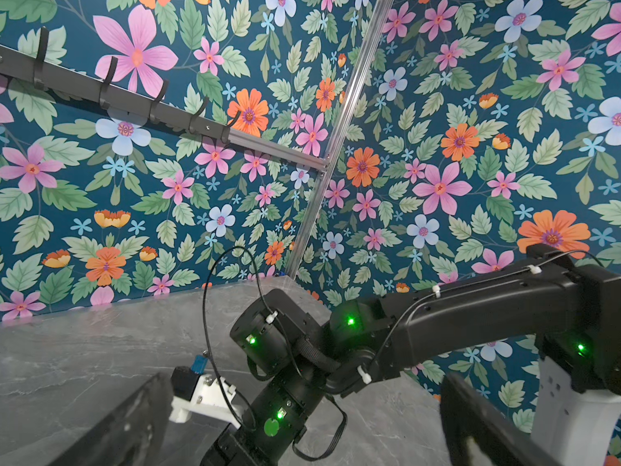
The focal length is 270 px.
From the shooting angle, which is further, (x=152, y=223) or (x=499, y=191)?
(x=499, y=191)

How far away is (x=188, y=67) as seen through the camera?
0.536 metres

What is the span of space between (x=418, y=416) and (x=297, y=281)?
57.2 cm

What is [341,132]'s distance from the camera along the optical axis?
92.4cm

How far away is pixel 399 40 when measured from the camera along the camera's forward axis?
82.3 cm

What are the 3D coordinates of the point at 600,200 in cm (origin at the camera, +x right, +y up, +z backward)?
(59.0, 6.2, -56.6)

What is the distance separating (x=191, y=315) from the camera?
64.0 cm

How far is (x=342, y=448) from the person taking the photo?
0.483 m

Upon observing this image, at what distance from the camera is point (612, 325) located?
0.235m

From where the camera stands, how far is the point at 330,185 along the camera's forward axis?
971 millimetres

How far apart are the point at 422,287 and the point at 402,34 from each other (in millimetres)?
698

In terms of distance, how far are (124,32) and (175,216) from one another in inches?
13.33

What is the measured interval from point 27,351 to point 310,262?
74.7 centimetres

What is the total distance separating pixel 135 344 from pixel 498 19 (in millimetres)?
1055

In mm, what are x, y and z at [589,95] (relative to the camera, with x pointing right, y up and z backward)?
(577, 264, -575)

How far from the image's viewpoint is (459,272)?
723mm

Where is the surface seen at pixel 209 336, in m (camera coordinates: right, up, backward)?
(-0.225, -0.213, -0.604)

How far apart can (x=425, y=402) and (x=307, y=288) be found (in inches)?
19.79

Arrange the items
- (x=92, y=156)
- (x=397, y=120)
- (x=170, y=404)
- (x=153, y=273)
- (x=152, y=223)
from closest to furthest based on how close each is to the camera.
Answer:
1. (x=170, y=404)
2. (x=92, y=156)
3. (x=152, y=223)
4. (x=153, y=273)
5. (x=397, y=120)

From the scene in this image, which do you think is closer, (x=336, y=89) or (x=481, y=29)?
(x=481, y=29)

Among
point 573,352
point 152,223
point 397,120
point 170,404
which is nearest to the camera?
point 170,404

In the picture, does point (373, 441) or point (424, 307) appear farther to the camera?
point (373, 441)

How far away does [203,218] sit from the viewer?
2.310 feet
